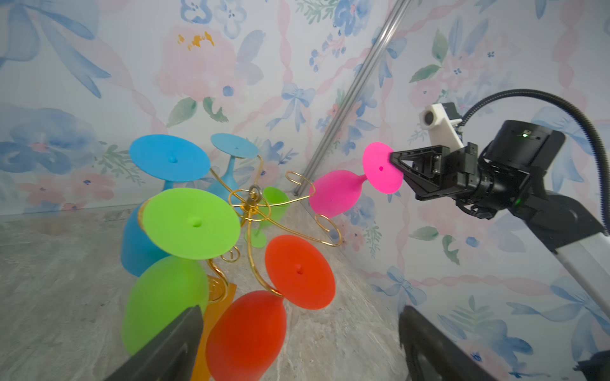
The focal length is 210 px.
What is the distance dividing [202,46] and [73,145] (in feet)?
1.06

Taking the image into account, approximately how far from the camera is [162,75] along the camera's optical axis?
1.491 ft

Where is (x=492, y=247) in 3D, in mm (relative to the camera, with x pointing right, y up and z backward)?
(541, -135, -601)

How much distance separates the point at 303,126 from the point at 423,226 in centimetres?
53.7

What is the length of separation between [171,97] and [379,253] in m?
0.81

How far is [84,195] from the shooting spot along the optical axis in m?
0.50

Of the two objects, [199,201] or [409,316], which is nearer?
[409,316]

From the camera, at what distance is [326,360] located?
1.666ft

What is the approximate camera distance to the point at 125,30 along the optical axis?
0.38 metres

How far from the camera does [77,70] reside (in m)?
0.38

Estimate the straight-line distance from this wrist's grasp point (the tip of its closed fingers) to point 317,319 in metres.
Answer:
0.55

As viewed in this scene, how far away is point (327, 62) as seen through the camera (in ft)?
2.28

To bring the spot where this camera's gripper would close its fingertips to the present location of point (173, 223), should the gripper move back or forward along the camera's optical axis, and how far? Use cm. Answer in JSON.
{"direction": "forward", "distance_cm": 7.7}

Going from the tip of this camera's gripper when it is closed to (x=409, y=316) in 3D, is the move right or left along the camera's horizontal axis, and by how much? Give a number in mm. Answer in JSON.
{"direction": "right", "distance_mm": 45}

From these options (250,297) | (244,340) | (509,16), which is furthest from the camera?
(509,16)

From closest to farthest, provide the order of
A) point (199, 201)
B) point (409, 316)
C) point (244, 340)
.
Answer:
point (409, 316), point (199, 201), point (244, 340)

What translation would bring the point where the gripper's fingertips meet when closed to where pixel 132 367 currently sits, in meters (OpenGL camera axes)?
(-0.048, 0.005, 0.032)

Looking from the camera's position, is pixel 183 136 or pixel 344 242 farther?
pixel 344 242

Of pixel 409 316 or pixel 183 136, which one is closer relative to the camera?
pixel 409 316

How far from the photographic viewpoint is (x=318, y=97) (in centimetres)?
77.1

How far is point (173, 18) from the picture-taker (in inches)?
16.17

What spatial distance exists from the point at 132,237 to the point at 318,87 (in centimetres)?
67.6

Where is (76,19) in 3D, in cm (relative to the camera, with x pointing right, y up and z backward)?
(-35.5, 26.4, -34.1)

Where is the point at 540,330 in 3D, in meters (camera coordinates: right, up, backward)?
(0.621, -0.325, -0.551)

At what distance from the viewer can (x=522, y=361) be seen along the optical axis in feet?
1.89

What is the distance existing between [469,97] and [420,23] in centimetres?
28.2

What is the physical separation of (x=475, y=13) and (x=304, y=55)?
48.5cm
